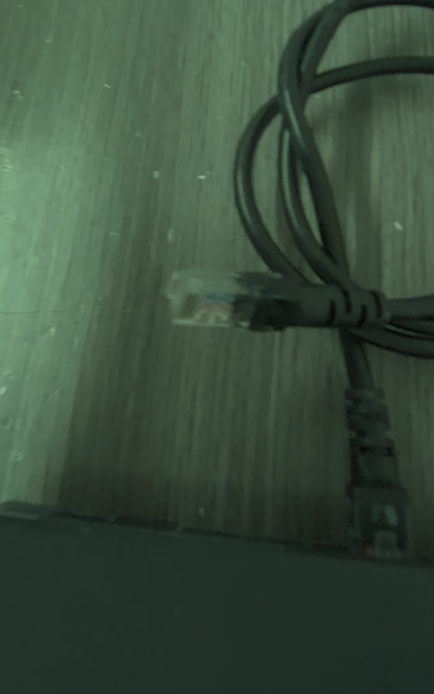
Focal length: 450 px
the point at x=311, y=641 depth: 4.1 inches.
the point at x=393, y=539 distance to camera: 4.4 inches.
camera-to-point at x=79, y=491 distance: 5.3 inches.
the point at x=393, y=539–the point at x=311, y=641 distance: 1.0 inches.
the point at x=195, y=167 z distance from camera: 5.4 inches.
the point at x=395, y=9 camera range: 5.4 inches.
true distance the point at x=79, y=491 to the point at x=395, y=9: 7.1 inches.
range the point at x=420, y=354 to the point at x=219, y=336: 1.9 inches.
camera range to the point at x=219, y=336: 5.3 inches.
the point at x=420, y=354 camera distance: 4.6 inches.
